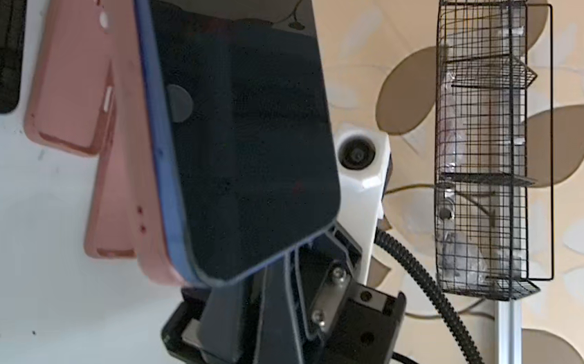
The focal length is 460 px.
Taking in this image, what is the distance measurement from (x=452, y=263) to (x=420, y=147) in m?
0.216

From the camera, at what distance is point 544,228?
1.916 feet

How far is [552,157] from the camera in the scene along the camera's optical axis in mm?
568

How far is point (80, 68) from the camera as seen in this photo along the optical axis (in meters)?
0.412

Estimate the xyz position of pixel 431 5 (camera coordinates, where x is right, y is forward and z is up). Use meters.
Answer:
(0.211, 0.657, 0.250)

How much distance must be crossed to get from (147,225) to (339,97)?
1.959ft

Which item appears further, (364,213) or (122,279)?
(122,279)

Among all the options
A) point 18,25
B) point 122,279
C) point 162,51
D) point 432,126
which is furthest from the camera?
point 432,126

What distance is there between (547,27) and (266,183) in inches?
24.53

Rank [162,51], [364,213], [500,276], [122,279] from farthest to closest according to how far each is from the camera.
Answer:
[500,276]
[122,279]
[364,213]
[162,51]

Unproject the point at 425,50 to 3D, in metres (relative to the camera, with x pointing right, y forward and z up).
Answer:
(0.201, 0.657, 0.184)

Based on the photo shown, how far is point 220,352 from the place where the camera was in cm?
20.2

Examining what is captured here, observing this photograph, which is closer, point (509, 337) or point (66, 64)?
point (66, 64)

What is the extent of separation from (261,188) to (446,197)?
1.414ft

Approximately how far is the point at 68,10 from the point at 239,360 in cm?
31.7

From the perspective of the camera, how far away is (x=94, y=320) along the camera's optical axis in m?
0.459

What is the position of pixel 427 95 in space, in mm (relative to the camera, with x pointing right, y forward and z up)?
(202, 653, 119)

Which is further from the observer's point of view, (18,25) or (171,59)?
(18,25)

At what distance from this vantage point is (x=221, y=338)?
19.9cm

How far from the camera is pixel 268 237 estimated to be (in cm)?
13.8

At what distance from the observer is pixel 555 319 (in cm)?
58.3

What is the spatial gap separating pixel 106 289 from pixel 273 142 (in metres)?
0.381

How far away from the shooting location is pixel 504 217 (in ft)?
1.913
